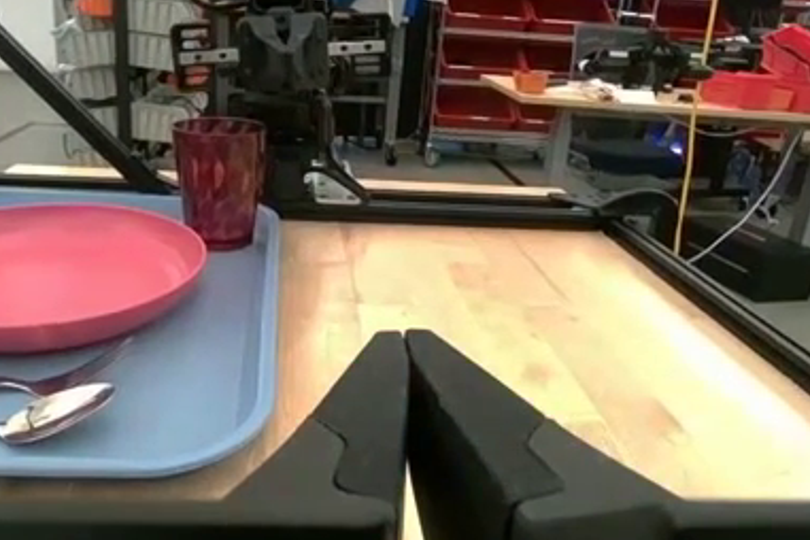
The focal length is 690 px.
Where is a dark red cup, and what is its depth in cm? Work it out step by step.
Position in the image: (217, 143)
Edges: (218, 117), (218, 249)
Size in pixels = 249 - 117 = 132 px
Actual size ≈ 12.4 cm
Depth = focal length · actual size / size in pixels = 690 · 12.4 / 132 = 64.8 cm
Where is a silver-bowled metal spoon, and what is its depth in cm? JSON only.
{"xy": [62, 409], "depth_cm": 36.4}
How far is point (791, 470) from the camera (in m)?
0.384
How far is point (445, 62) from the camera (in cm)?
450.4
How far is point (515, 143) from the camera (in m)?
4.538
